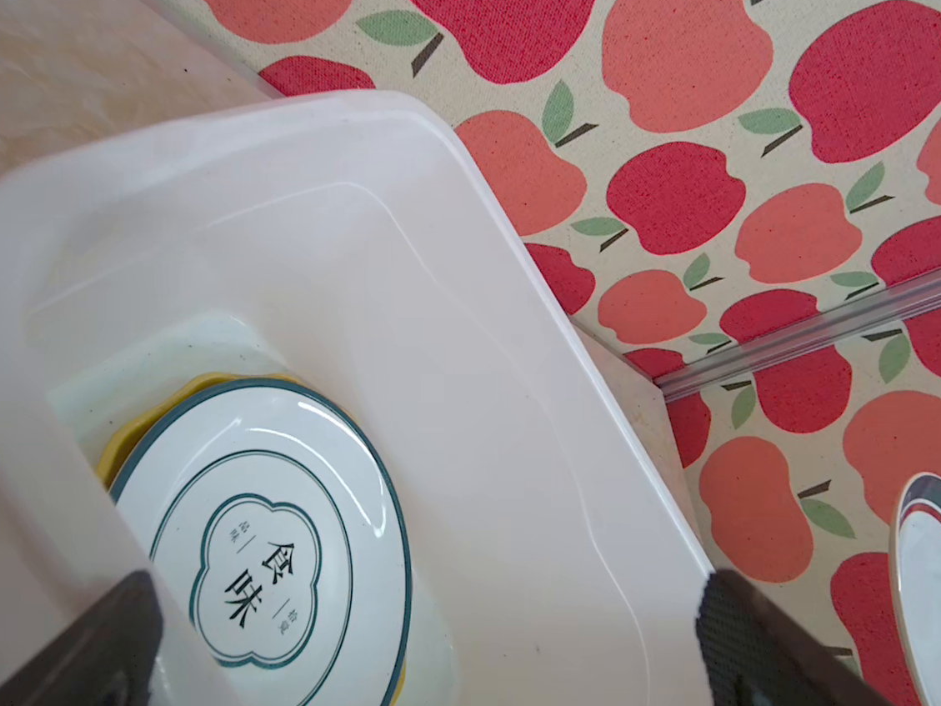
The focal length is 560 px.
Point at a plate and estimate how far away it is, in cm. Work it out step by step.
Position in the image: (252, 493)
Endpoints: (192, 396), (388, 704)
Apparent size = sqrt((388 - 192)**2 + (704 - 396)**2) = 365 px
Physical size ~ 18.6 cm
Distance from the camera = focal length * physical size / apparent size = 560 * 18.6 / 365 = 28.5 cm
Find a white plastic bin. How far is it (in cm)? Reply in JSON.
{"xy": [297, 237], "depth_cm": 28.9}
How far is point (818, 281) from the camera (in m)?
0.775
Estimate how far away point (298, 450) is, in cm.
30.4
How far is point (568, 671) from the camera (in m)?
0.316
